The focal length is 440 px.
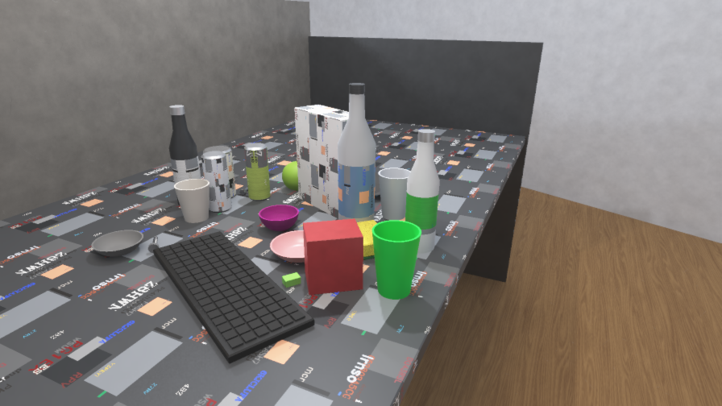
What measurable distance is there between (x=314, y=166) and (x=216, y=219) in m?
0.249

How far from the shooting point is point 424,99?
5.992ft

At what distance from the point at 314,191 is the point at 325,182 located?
0.058 meters

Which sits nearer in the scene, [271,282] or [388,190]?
[271,282]

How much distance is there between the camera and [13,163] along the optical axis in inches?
38.42

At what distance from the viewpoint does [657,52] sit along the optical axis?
231.1 cm

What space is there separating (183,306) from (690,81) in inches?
102.42

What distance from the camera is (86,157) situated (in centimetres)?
112.5

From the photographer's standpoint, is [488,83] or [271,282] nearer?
[271,282]

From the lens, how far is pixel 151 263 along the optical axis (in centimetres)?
81.0

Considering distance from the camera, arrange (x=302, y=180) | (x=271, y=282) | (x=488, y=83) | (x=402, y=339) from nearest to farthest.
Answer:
(x=402, y=339), (x=271, y=282), (x=302, y=180), (x=488, y=83)

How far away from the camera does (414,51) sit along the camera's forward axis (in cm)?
177.4

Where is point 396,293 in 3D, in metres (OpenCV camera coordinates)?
(0.056, 0.144, 0.704)

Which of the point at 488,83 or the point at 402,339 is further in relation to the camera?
the point at 488,83

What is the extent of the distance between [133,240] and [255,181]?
299 millimetres

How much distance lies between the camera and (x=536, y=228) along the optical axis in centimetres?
246.8

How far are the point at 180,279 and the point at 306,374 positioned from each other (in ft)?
0.988

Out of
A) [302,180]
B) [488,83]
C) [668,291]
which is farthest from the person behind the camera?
[668,291]

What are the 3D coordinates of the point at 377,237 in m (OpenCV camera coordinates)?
(0.025, 0.052, 0.671)

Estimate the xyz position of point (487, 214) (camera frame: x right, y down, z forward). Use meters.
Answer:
(0.292, 0.027, 1.026)

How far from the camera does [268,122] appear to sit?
1792 millimetres

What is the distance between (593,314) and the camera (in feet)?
5.742

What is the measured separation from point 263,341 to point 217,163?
0.500m
